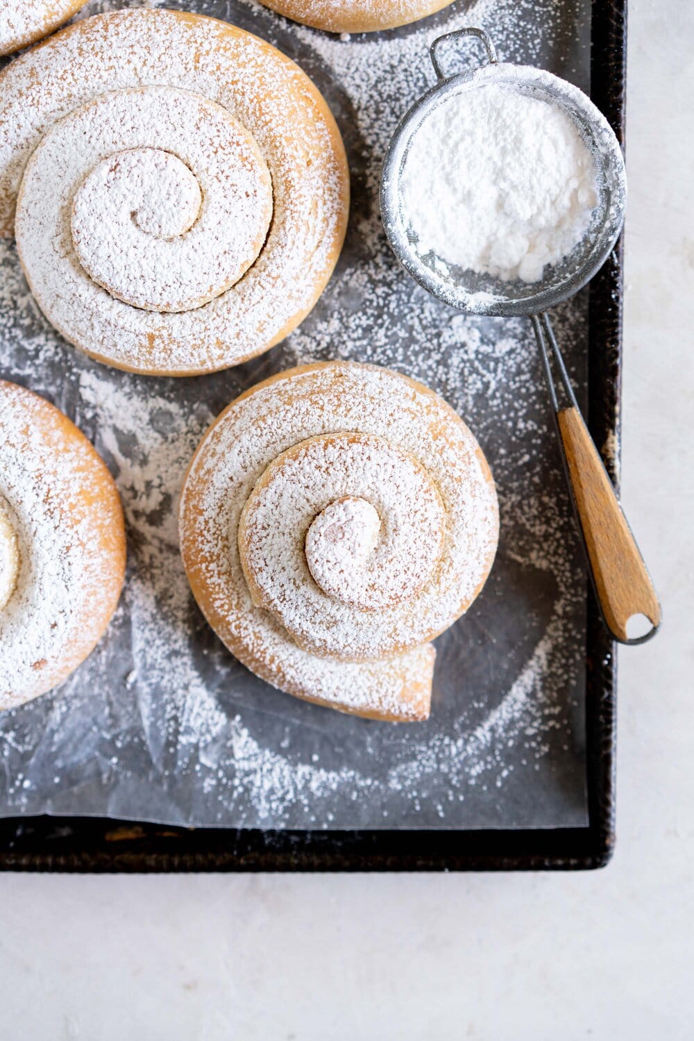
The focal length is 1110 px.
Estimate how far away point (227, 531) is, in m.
0.35
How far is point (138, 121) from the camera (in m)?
0.34
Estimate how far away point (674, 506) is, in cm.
39.2
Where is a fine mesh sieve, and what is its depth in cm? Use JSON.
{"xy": [535, 298], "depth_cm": 34.9}
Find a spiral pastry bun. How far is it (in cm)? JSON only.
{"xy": [339, 534], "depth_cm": 32.6}
